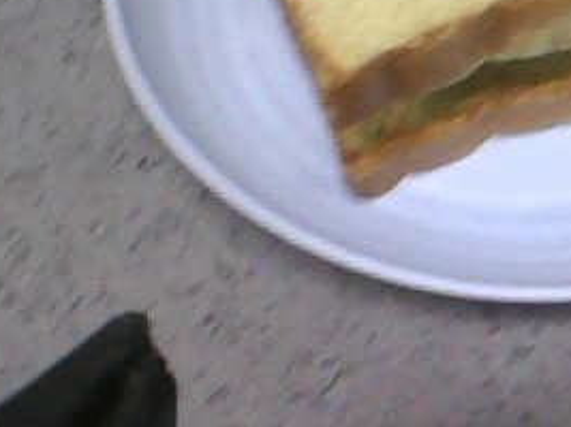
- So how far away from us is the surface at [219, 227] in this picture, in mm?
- I'd say 284 millimeters.
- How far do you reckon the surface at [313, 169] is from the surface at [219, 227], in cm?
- Somewhere around 2.9 centimeters.
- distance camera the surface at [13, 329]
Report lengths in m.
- Roughly 0.281 meters from the viewpoint.
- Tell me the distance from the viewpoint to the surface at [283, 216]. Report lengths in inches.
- Estimated at 10.0 inches.
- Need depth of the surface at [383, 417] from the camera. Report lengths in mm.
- Somewhere near 254 millimeters.
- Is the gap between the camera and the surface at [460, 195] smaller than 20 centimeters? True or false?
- false
